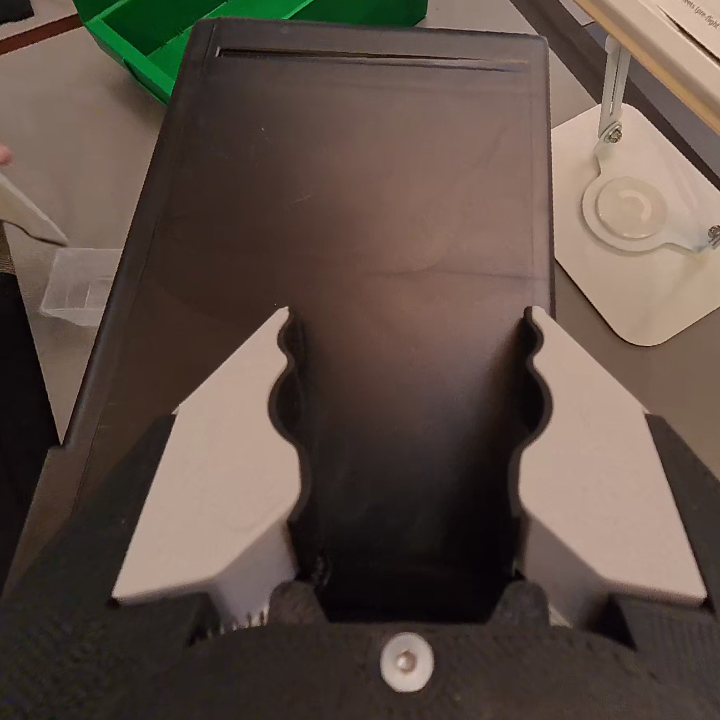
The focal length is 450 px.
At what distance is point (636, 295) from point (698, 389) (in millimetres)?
91

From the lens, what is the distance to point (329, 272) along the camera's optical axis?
15.5 cm

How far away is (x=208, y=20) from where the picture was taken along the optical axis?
0.20 metres

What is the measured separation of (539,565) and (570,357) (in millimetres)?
52

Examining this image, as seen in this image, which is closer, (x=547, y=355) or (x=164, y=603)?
(x=164, y=603)

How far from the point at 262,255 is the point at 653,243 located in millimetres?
361

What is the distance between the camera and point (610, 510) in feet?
0.22

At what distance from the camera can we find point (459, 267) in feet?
0.49

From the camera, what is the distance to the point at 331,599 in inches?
5.01

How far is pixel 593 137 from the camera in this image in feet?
1.34

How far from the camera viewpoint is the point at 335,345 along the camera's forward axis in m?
0.15

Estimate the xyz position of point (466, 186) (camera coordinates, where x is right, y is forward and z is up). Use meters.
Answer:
(0.040, 0.159, 0.064)

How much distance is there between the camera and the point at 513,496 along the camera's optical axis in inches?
2.90

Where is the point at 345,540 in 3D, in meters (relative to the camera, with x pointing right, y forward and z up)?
(-0.003, 0.130, -0.051)

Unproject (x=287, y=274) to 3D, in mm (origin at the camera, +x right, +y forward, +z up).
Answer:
(-24, 157, 30)

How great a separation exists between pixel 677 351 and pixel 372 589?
1.132 ft

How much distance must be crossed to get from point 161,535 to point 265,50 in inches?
7.75

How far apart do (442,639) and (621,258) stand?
16.00 inches

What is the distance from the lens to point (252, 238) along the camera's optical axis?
0.537ft
